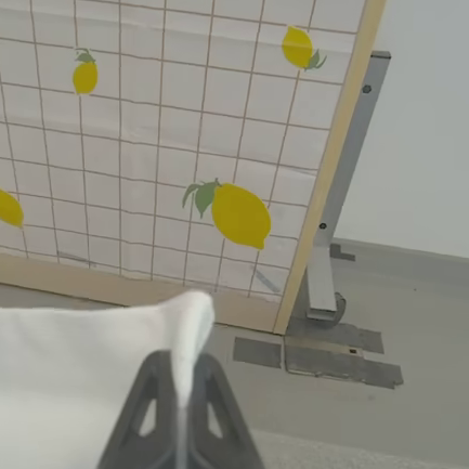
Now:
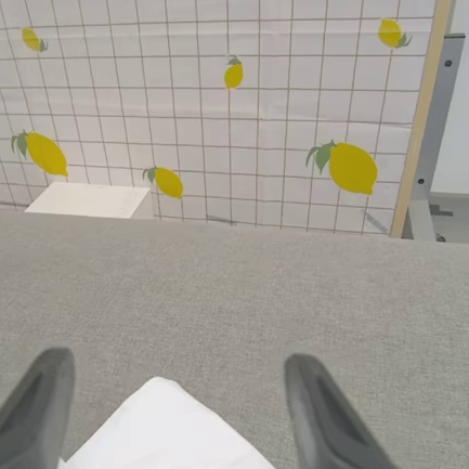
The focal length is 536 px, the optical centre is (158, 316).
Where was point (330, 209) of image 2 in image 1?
[213, 261]
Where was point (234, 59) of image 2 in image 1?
[85, 54]
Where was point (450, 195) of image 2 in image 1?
[354, 242]
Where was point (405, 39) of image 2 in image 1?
[317, 59]
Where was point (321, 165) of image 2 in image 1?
[201, 207]
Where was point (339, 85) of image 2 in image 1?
[227, 108]
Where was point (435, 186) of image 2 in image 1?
[338, 234]
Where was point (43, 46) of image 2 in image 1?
out of view
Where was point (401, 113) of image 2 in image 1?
[305, 155]
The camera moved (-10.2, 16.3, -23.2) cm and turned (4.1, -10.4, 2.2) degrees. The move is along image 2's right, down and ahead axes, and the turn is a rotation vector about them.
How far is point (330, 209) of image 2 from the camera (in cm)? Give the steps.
Same point in image 1: (213, 261)
Lens distortion: small
Corrected for the turn = (213, 261) rotated by (-4.1, 10.4, -2.2) degrees = (312, 294)
Disparity in y = 294 - 209 = 85 px
Pixels from centre = 294 - 316 = -22 px
Depth = (focal length * move down - pixels from centre * move ahead) / disparity = (536 * 16.3 - (-22) * (-23.2)) / 85 = (8736.8 - 510.4) / 85 = 8226.4 / 85 = 96.8 cm
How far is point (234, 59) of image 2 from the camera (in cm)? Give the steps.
Same point in image 1: (85, 54)
Lens distortion: small
Corrected for the turn = (85, 54) rotated by (-4.1, 10.4, -2.2) degrees = (175, 103)
Disparity in x = 175 - 234 = -59 px
Pixels from centre = 175 - 158 = 17 px
Depth = (focal length * move right - pixels from centre * move ahead) / disparity = (536 * (-10.2) - 17 * (-23.2)) / (-59) = (-5467.2 - (-394.4)) / (-59) = -5072.8 / (-59) = 86.0 cm
